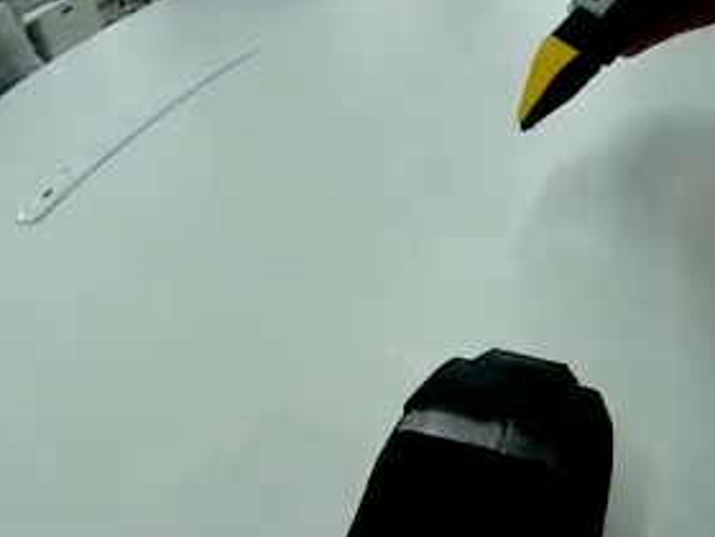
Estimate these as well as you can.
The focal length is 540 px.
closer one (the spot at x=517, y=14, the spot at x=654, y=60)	the spot at x=654, y=60
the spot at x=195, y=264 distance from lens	281 mm
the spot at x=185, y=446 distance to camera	198 mm
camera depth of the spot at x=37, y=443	214 mm
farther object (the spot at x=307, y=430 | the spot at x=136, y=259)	the spot at x=136, y=259
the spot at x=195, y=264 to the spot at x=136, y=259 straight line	46 mm
